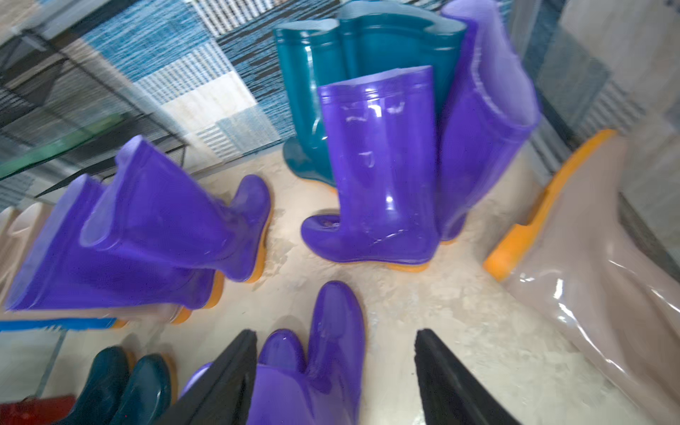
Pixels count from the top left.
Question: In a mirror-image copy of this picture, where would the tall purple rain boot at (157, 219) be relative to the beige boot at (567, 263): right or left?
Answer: right

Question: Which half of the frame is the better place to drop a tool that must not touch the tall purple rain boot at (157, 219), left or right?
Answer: right

